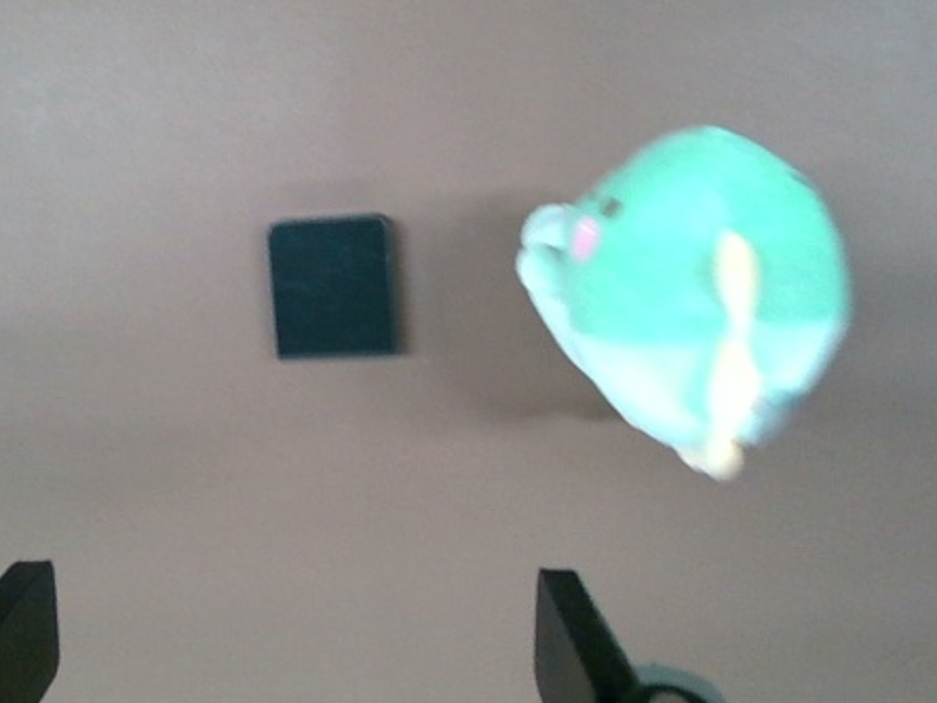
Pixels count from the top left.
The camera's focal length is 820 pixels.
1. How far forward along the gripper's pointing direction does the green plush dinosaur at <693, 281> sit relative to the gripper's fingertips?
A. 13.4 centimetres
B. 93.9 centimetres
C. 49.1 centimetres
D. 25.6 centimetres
A. 13.4 centimetres
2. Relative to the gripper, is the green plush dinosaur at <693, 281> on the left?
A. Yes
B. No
B. No
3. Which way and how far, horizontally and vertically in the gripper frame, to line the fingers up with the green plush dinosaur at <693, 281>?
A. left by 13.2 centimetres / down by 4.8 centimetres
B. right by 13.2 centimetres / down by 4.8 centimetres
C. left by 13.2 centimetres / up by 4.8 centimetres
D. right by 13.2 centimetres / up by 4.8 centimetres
D. right by 13.2 centimetres / up by 4.8 centimetres
